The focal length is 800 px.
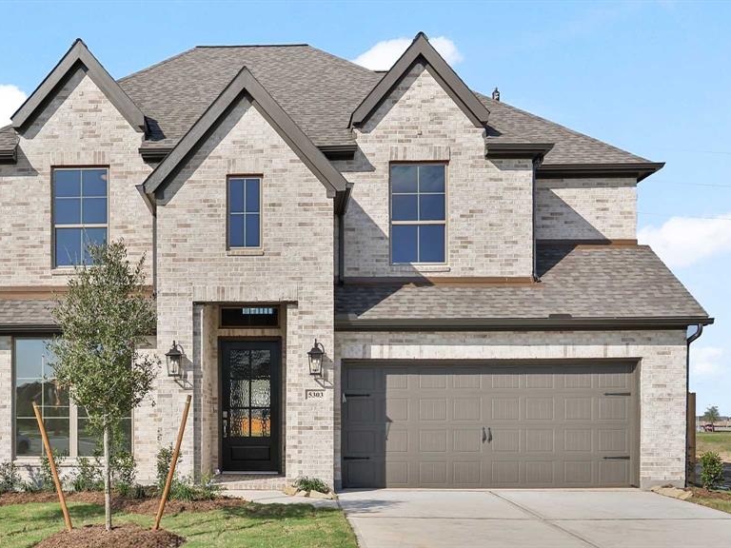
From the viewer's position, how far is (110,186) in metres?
16.4

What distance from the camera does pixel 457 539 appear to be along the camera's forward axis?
1071 cm

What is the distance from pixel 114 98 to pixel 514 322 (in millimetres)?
9286

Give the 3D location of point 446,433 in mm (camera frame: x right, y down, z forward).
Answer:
(1555, 3053, 15464)

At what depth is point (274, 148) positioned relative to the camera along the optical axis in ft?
49.0

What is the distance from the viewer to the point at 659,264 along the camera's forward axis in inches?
685

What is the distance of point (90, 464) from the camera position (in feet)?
47.4

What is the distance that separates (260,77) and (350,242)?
595 centimetres

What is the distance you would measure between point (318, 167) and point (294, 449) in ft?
17.0

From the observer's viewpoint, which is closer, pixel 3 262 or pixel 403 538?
pixel 403 538

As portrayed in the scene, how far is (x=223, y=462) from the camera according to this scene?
16328mm

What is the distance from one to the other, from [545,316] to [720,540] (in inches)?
207

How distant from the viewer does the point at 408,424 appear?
50.7ft

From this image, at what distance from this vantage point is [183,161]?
14.7 m

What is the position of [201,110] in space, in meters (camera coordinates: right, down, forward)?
(-3.75, -3.73, 18.18)

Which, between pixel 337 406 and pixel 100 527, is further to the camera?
pixel 337 406

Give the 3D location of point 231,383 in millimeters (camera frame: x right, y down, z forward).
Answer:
(-2753, 2262, 16429)

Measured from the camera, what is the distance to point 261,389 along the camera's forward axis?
54.0 feet

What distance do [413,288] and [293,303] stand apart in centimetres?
264

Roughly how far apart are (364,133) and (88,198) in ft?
19.3
